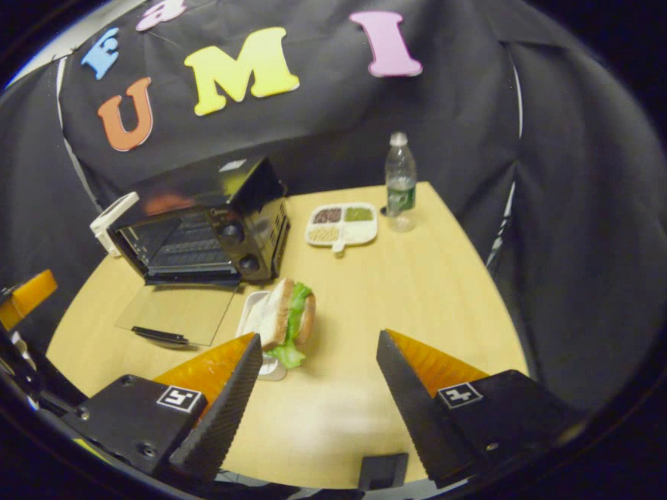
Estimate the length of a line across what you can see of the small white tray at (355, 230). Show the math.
True size ≈ 15.7 cm
Opposite edges: (306, 228), (377, 228)
Size in the image = 377 − 306 = 71 px
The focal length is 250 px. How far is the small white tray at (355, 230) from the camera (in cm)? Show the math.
Depth = focal length × true size / size in the image = 250 × 15.7 / 71 = 55.3 cm
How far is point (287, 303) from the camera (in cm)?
26.6
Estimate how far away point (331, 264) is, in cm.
45.9
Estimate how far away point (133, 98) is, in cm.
59.1
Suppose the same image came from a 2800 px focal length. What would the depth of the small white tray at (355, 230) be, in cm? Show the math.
Depth = focal length × true size / size in the image = 2800 × 15.7 / 71 = 619.2 cm
